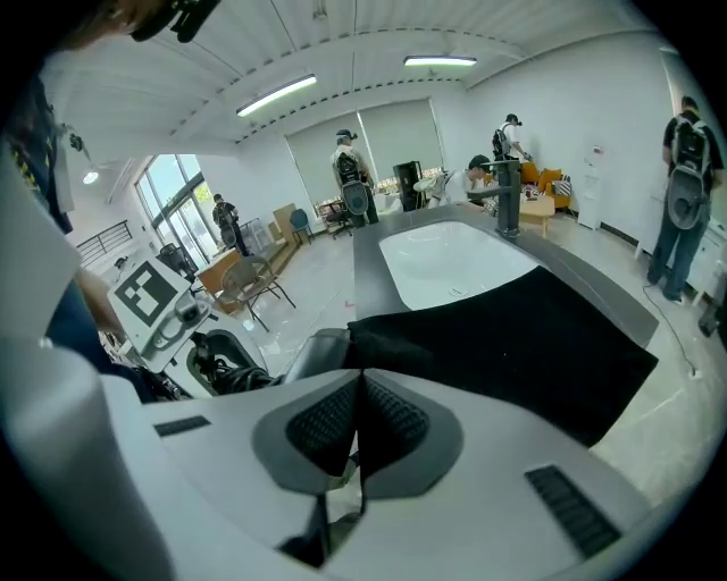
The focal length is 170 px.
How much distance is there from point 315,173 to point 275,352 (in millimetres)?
4031

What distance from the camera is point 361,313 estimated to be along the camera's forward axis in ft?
0.96

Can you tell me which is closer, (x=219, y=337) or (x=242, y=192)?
(x=219, y=337)

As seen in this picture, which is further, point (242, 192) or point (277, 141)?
point (242, 192)

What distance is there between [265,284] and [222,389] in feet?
6.08

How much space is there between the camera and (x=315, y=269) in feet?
9.27

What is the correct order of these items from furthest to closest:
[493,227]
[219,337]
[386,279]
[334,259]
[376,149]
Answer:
[376,149] > [334,259] > [493,227] > [386,279] > [219,337]

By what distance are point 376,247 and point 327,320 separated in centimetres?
138.6

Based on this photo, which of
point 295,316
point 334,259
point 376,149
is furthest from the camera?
point 376,149

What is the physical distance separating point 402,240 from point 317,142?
4.36 metres

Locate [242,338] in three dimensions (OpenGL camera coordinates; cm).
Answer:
(-16.1, -7.1, -19.5)

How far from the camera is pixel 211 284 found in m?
1.93

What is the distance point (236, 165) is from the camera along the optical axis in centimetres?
311.0

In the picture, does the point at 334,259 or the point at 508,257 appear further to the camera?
the point at 334,259

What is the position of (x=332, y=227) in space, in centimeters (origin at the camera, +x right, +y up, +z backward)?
(-77.5, 145.0, -406.6)

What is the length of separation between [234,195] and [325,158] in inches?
99.36

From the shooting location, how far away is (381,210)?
12.416 feet

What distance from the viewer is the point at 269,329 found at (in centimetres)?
186.7

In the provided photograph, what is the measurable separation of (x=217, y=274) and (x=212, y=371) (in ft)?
8.10

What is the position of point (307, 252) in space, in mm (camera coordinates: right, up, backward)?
(-1239, 740, -3621)

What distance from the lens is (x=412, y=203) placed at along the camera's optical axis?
145.83 inches

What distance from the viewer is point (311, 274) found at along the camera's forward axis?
2712mm

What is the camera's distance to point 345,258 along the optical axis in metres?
2.84
